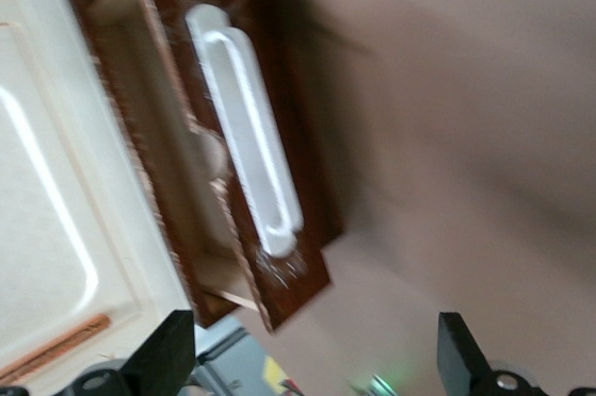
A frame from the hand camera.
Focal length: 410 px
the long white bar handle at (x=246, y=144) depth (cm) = 34
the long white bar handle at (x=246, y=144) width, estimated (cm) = 4
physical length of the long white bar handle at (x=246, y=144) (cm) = 23
